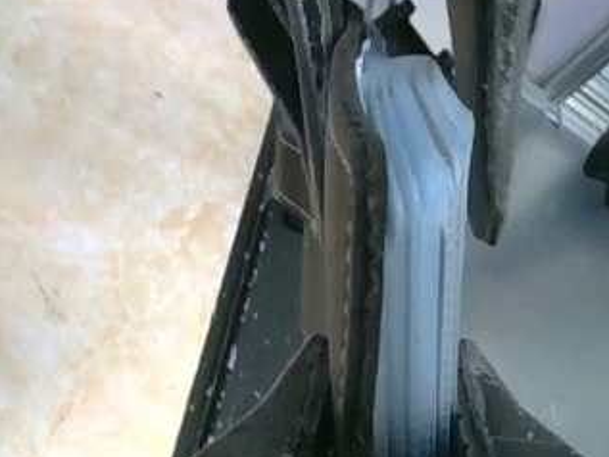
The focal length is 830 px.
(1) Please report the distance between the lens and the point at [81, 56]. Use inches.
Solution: 23.6 in.
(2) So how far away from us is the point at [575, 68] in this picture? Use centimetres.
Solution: 92.8 cm.
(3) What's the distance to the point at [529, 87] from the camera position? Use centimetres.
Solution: 94.2 cm.
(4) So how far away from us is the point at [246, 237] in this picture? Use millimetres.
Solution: 592 mm.
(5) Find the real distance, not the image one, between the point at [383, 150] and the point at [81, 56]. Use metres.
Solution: 0.540 m.
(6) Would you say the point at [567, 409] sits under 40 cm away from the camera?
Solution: No.
